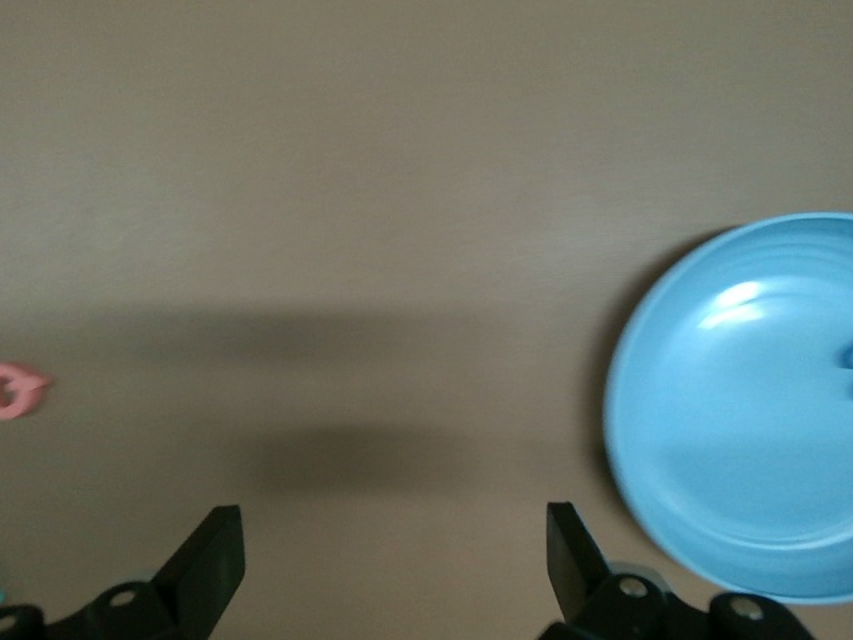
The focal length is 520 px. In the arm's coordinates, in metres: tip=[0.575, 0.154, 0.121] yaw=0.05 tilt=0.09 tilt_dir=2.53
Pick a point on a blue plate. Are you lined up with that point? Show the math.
Blue plate: pixel (729, 399)
Spot straight below the gripper: (424, 414)
Error right in the image: about 0.165 m
Error up in the image: about 0.009 m
Image right, in the arm's axes = (cos(yaw), sin(yaw)) = (cos(0.05), sin(0.05)) = (0.999, 0.050)
Image up, in the arm's axes = (-sin(yaw), cos(yaw)) = (-0.050, 0.999)
Move = error right * image right + error up * image up = 0.165 * (0.999, 0.050) + 0.009 * (-0.050, 0.999) = (0.164, 0.017) m
New position = tip + move = (0.575, 0.154) + (0.164, 0.017) = (0.739, 0.171) m
Distance to move = sqrt(0.164^2 + 0.017^2) = 0.165 m
Lined up (within 0.02 m)? 0.165 >= 0.02, so no
